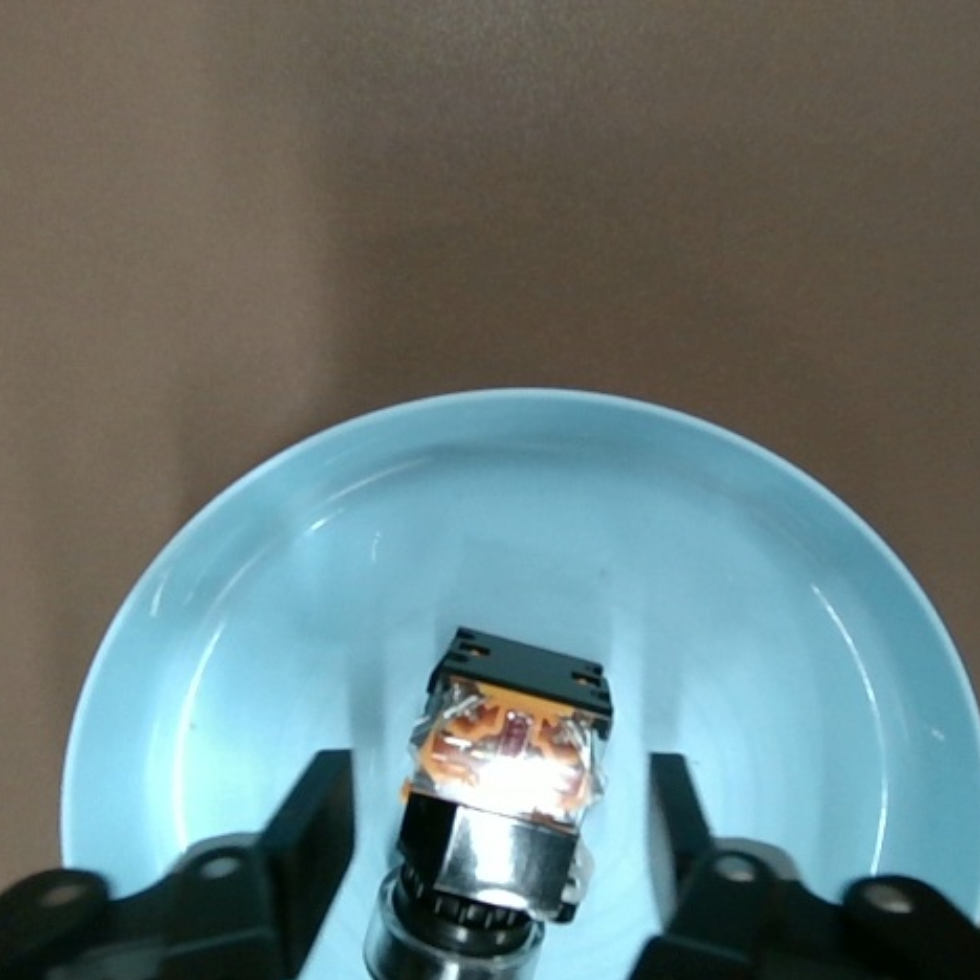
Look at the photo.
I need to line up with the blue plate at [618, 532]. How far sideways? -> right by 24mm
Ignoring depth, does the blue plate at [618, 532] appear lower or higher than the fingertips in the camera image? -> higher
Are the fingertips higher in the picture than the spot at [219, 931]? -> yes
